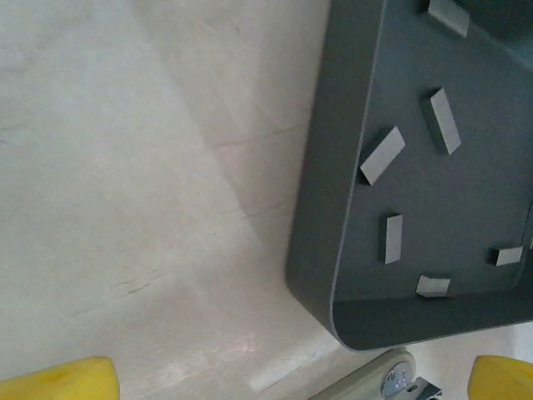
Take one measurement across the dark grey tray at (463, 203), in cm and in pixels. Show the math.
Physical size ≈ 16.8 cm
Edges: (445, 33), (445, 334)
Size in pixels = 334 − 33 = 301 px
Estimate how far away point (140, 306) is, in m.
0.145
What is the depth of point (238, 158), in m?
0.156
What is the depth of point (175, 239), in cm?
14.8
